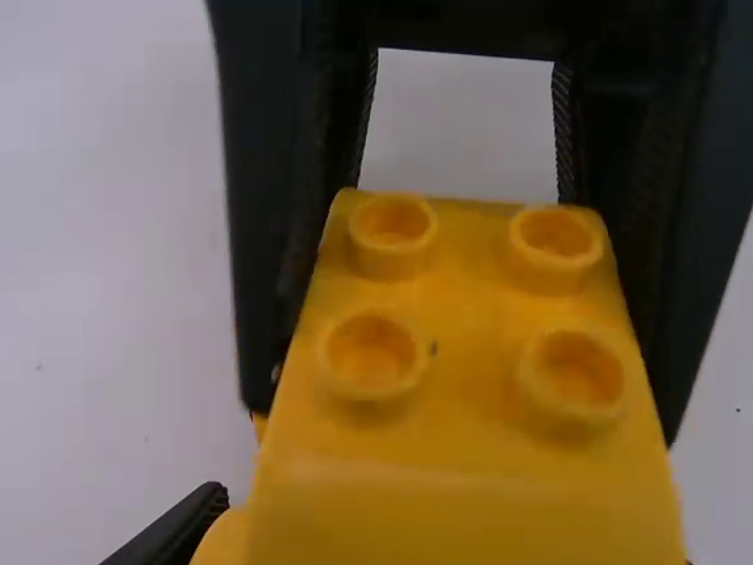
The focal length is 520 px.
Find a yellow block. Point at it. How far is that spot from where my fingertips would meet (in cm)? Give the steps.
Where the fingertips would meet: at (390, 507), depth ≈ 9.5 cm
Yellow block: at (462, 474), depth ≈ 4.1 cm
Forward = object depth - fingertip depth = 4.1 - 9.5 = -5.4 cm
Right of the fingertips ≈ 0.5 cm
Down from the fingertips ≈ -2.2 cm
Straight-line distance = sqrt(forward^2 + right^2 + down^2) = sqrt((-5.4)^2 + 0.5^2 + (-2.2)^2) = 5.9 cm
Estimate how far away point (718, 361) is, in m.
0.121
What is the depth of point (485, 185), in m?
0.162
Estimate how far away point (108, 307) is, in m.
0.135
